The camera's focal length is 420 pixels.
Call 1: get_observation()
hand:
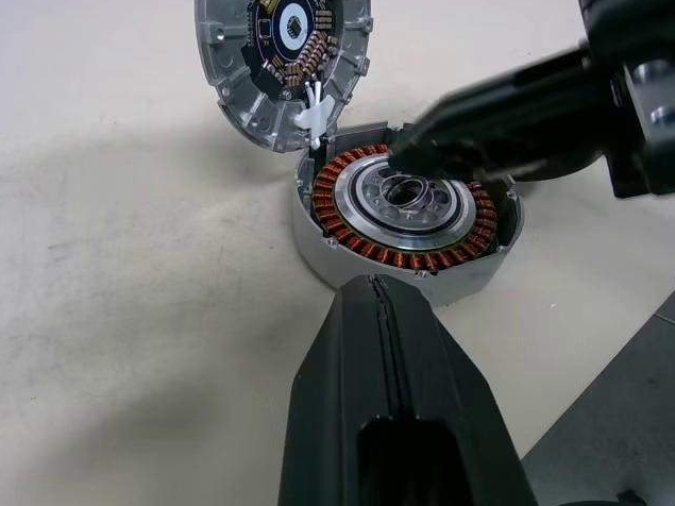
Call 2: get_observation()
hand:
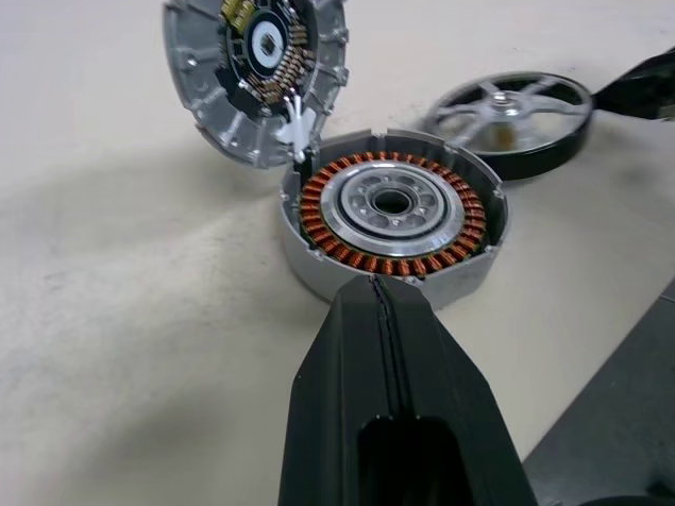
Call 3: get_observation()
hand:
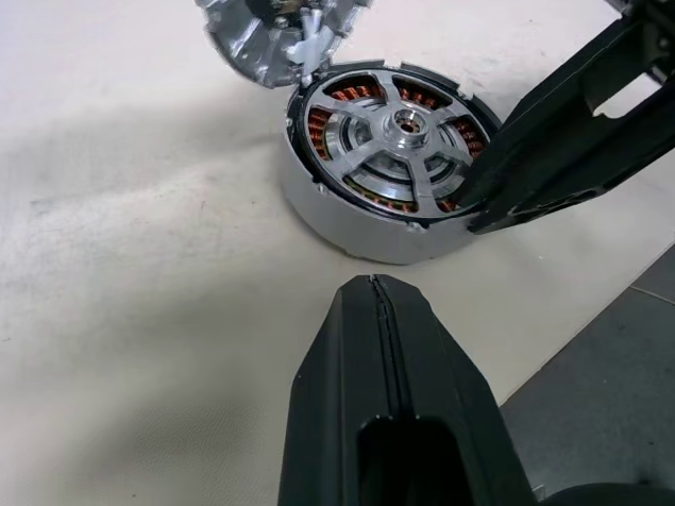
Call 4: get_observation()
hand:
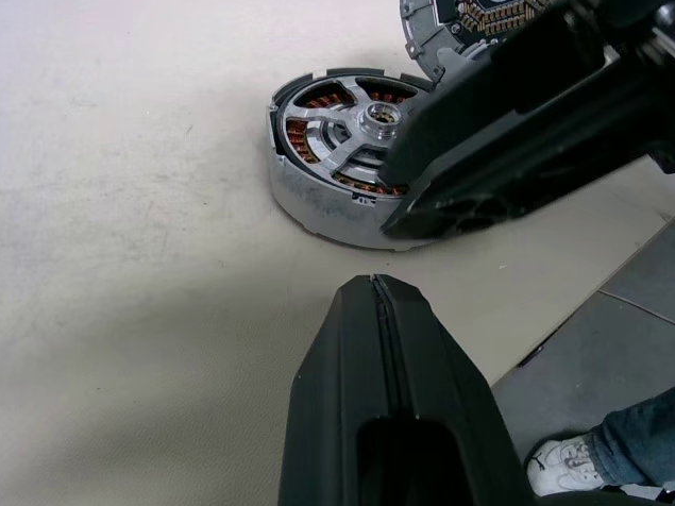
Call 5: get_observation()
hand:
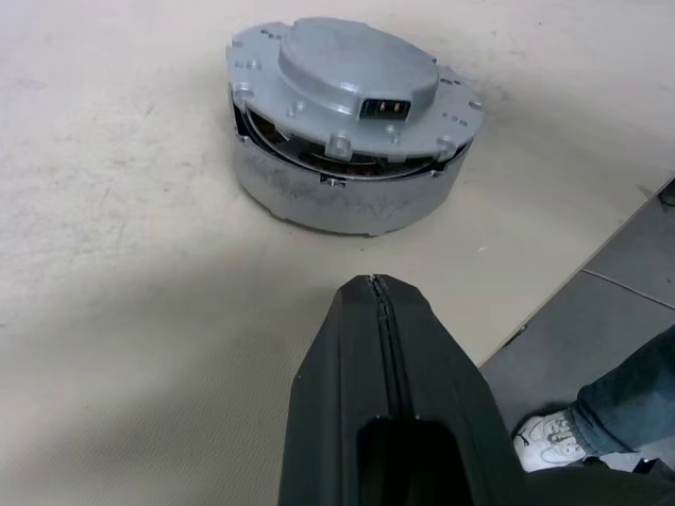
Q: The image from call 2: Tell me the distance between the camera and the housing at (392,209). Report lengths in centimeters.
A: 17.9
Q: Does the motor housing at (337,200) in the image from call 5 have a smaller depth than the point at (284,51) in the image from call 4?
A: Yes
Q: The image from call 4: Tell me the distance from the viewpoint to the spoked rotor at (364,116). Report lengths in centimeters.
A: 16.3
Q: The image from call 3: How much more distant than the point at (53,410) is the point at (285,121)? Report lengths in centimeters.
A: 4.2
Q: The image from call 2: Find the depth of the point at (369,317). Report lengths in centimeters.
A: 7.5
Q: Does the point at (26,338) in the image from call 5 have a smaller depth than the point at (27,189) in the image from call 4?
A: Yes
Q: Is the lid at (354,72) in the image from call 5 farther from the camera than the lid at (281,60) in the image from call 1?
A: No
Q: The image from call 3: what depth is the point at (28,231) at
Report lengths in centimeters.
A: 16.2
